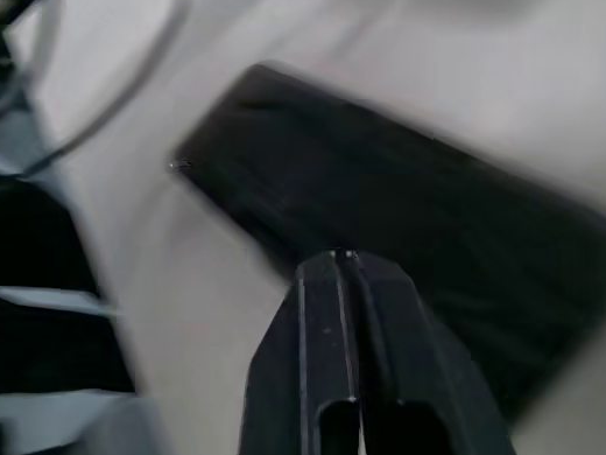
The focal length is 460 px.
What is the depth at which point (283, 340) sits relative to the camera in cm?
6.6

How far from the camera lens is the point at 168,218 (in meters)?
0.254

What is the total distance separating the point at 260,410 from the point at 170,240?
0.200m

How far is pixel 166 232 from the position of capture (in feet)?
0.823

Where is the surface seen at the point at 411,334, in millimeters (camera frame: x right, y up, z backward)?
(15, -15, -66)

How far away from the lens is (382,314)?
69 mm

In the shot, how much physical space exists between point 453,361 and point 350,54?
21.5 cm

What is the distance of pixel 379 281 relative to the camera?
7.6cm

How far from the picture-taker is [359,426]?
0.059m

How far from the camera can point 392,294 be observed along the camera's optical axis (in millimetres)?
74

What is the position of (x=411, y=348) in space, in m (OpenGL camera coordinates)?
(0.015, -0.017, -0.064)

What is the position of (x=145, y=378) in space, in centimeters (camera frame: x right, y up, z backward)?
(-7.7, -7.4, -21.9)

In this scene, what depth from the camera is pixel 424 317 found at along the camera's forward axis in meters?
0.070

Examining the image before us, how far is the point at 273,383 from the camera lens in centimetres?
6.1
